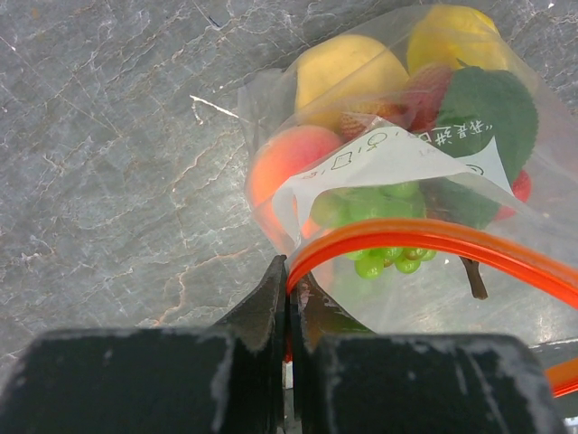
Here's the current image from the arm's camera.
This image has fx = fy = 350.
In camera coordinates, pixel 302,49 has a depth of 28 centimetres.
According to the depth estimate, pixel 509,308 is 36 centimetres from the camera.
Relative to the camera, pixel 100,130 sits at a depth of 31 centimetres.
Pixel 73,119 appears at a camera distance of 31 centimetres.
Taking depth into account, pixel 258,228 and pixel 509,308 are 27 centimetres apart.
